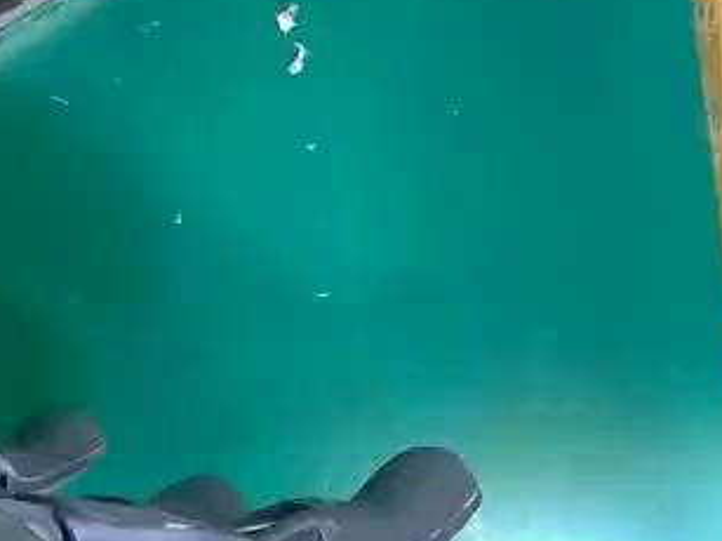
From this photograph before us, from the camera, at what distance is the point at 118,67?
161mm

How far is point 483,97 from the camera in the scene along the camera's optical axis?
0.702ft

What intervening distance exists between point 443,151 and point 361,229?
0.024 m

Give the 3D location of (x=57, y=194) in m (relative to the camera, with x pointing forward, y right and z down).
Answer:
(0.162, -0.050, -0.013)

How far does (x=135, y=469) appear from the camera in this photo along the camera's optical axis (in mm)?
192

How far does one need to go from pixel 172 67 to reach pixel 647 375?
6.79 inches

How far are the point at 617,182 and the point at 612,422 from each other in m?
0.071

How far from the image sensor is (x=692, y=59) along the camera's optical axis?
251 mm

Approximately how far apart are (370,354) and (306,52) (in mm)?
69

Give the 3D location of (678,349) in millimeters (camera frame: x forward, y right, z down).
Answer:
(292, 84, 21)

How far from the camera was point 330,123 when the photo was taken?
0.192m

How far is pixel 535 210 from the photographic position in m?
0.236

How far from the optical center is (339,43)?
187mm

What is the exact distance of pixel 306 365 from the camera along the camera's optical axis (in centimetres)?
21.0

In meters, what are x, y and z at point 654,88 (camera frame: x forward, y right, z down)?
(0.246, 0.066, -0.042)

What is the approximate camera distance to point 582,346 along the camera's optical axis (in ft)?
0.873

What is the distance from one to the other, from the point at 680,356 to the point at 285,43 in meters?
0.164
